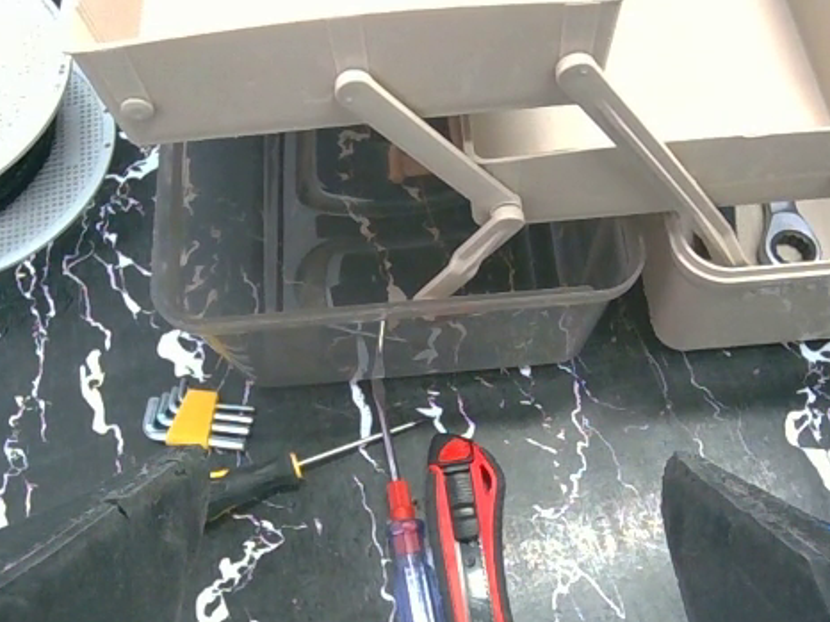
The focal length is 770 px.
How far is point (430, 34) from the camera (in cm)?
22.8
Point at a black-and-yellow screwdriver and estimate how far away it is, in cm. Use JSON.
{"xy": [239, 483], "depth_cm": 38.7}
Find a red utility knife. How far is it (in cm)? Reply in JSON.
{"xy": [465, 482], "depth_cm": 38.6}
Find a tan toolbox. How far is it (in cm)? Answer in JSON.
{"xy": [219, 29], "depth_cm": 22.1}
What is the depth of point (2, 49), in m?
0.45
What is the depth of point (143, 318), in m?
0.45
